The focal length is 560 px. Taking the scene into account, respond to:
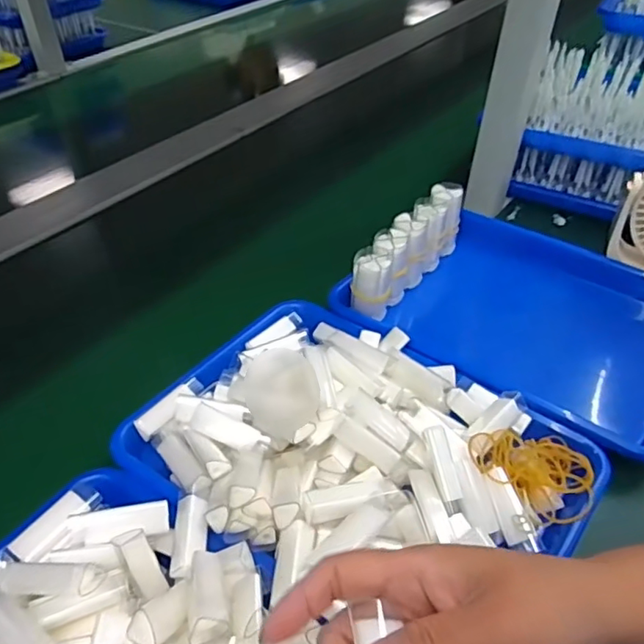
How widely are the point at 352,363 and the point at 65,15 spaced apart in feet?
3.755

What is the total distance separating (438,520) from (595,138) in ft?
1.761

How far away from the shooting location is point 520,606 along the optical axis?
0.640 feet

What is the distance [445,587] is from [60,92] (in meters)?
1.230

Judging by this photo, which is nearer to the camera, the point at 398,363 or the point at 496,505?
the point at 496,505

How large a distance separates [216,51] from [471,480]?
7.003 feet

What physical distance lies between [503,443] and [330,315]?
206mm

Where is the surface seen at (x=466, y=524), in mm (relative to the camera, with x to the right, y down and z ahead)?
(103, 146, 391)

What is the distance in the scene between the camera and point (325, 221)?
0.882m

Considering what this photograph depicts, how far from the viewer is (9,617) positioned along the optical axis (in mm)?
289

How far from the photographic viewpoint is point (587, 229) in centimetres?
73.6

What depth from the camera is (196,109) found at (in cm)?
223.2

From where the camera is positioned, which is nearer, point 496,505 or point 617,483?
point 496,505

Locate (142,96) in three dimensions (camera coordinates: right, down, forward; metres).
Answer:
(-0.635, -0.776, 2.065)

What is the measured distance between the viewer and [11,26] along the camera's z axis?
1.134 metres

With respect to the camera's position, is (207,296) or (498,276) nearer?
(498,276)

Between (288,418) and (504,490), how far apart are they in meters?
0.169

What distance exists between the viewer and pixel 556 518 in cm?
41.0

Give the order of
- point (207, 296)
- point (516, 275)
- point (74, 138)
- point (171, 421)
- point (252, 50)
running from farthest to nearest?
point (252, 50), point (74, 138), point (207, 296), point (516, 275), point (171, 421)

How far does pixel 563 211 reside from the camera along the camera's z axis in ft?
2.421

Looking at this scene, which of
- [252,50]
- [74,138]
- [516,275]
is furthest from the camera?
[252,50]

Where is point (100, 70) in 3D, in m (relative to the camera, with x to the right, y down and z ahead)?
(-0.476, -0.527, 1.261)

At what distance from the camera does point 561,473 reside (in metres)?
0.429
